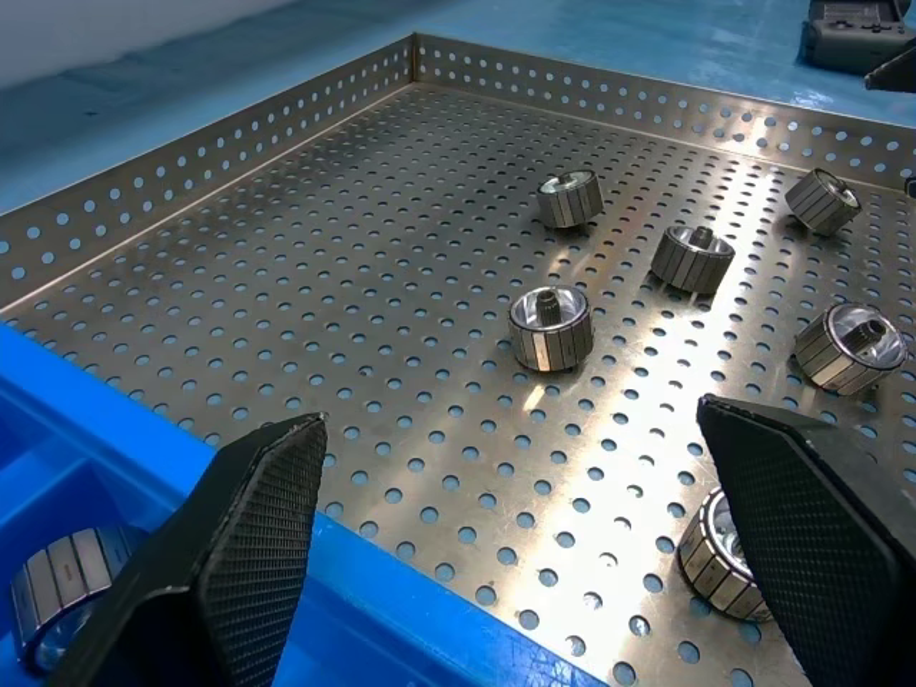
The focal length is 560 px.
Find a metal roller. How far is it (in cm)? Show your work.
Location: (551, 318)
Opposite edges: (545, 286), (557, 370)
Apparent span = √((557 − 545)² + (370 − 286)²) = 85 px
Real span ≈ 3.8 cm
Distance from the camera = focal length × real span ÷ apparent span = 560 × 3.8 ÷ 85 = 25.0 cm
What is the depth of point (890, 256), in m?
0.320
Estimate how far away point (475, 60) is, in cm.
46.8
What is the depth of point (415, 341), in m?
0.258
